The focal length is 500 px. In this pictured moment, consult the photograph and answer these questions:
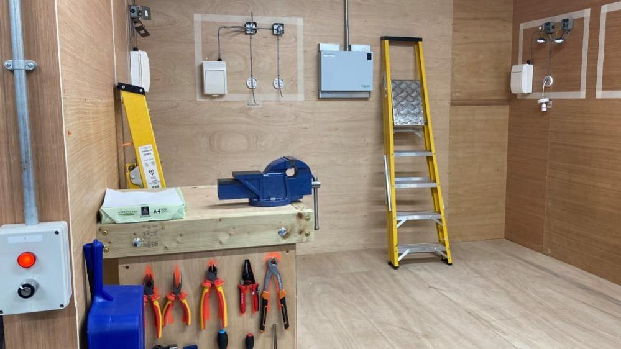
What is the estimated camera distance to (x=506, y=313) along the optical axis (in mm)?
3146

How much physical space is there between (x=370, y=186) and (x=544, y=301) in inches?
65.6

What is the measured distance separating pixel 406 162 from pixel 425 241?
2.51ft

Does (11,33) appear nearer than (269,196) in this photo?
Yes

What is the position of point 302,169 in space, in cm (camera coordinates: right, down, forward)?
(-3, -2, 197)

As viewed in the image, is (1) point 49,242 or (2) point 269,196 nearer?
(1) point 49,242

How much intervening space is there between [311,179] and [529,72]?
323 centimetres

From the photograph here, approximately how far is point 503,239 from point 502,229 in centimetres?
10

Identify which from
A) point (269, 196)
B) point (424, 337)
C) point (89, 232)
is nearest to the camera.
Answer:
point (89, 232)

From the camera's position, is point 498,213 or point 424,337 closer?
point 424,337

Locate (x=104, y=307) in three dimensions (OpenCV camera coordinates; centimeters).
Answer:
(-58, 37, 139)

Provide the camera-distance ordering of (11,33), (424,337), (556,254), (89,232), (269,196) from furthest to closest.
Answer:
(556,254)
(424,337)
(269,196)
(89,232)
(11,33)

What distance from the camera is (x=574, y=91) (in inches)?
158

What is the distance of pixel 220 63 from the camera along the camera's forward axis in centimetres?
383

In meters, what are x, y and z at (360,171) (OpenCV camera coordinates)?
(0.43, -0.02, 4.37)

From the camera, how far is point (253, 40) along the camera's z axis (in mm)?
3998

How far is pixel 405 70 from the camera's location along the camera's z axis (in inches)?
172

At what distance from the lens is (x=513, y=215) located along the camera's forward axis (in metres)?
4.77

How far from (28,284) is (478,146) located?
4249 mm

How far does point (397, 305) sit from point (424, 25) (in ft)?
8.13

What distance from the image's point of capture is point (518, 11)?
4.60 m

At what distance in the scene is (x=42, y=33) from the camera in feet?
3.88

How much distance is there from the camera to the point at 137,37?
3621 mm
